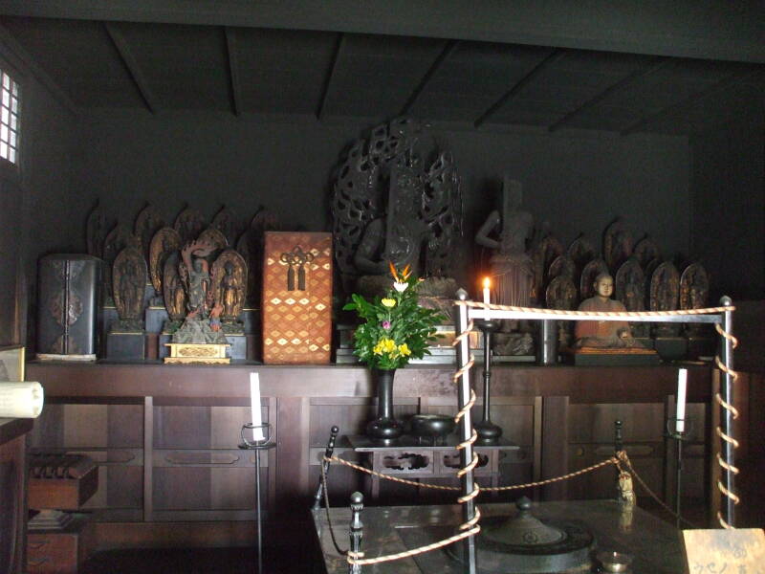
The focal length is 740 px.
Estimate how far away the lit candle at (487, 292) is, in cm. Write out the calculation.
Edges: (486, 276), (486, 304)
Actual size ~ 8.7 cm
Apparent size = 304 - 276 = 28 px
Distance = focal length * actual size / apparent size = 740 * 8.7 / 28 = 229.9 cm
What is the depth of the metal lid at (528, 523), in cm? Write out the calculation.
Edges: (481, 533), (566, 534)
Actual size ~ 26.3 cm
Apparent size = sqrt((566 - 481)**2 + (534 - 533)**2) = 85 px
Distance = focal length * actual size / apparent size = 740 * 26.3 / 85 = 229.0 cm
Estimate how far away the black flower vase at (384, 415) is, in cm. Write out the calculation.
Edges: (384, 370), (384, 445)
Actual size ~ 37.4 cm
Apparent size = 445 - 370 = 75 px
Distance = focal length * actual size / apparent size = 740 * 37.4 / 75 = 369.0 cm
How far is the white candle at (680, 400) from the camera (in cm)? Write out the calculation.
Edges: (682, 367), (679, 433)
Actual size ~ 24.9 cm
Apparent size = sqrt((682 - 679)**2 + (433 - 367)**2) = 66 px
Distance = focal length * actual size / apparent size = 740 * 24.9 / 66 = 279.2 cm
